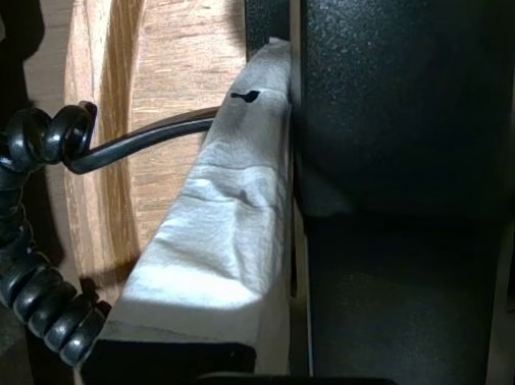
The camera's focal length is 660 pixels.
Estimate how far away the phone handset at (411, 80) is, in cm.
11.5
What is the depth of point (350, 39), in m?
0.117
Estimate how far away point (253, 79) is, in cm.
13.2
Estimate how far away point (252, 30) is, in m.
0.164
